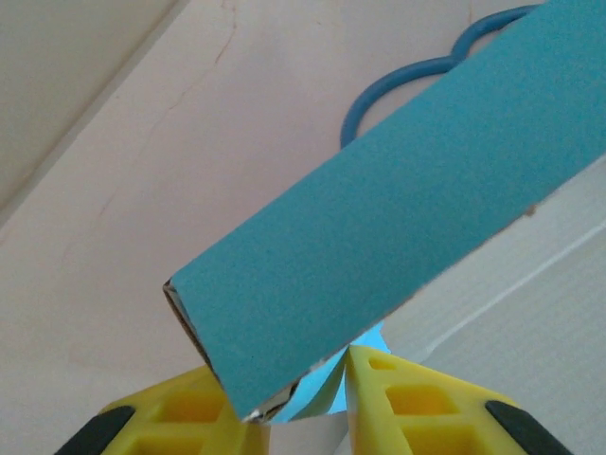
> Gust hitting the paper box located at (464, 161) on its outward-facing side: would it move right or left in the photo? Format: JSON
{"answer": "left"}
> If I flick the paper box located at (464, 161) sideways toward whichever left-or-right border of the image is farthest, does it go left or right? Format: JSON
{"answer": "left"}
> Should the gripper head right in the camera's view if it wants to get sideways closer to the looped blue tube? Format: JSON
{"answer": "yes"}
